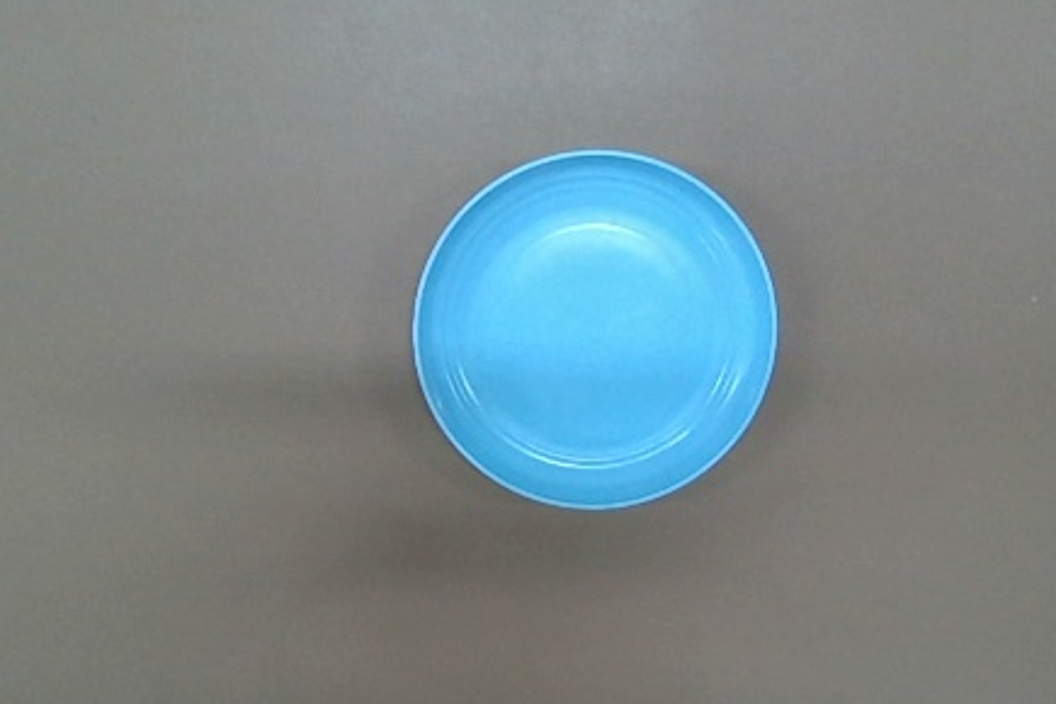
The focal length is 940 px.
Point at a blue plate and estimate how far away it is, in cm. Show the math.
Location: (598, 311)
Endpoints: (413, 330), (775, 330)
Size in pixels = 775 - 413 = 362 px
Physical size: about 19.7 cm
Depth = focal length * physical size / size in pixels = 940 * 19.7 / 362 = 51.2 cm
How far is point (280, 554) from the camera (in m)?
0.56
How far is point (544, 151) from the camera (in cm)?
51.0
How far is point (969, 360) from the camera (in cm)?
54.7
